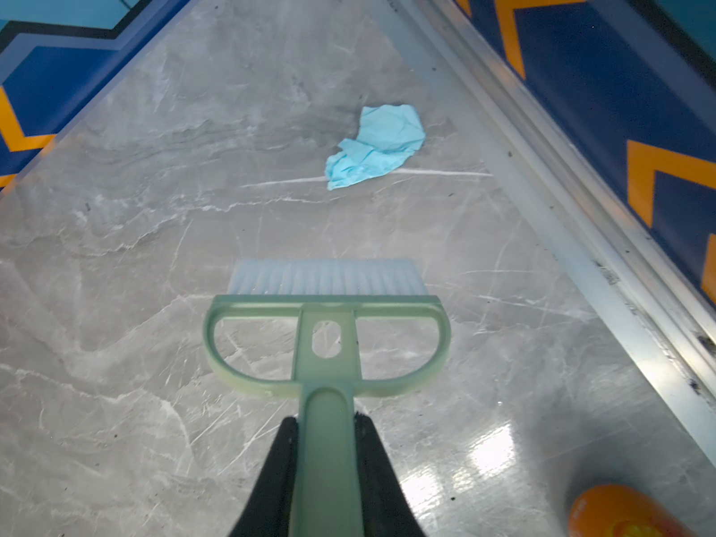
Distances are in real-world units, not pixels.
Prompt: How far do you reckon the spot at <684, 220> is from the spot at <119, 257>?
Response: 20.4 inches

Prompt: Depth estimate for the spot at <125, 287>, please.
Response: 12.2 inches

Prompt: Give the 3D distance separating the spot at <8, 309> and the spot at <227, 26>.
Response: 16.5 inches

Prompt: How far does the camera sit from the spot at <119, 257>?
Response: 12.3 inches

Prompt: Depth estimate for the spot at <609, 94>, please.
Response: 9.6 inches

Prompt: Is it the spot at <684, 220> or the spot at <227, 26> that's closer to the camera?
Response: the spot at <684, 220>

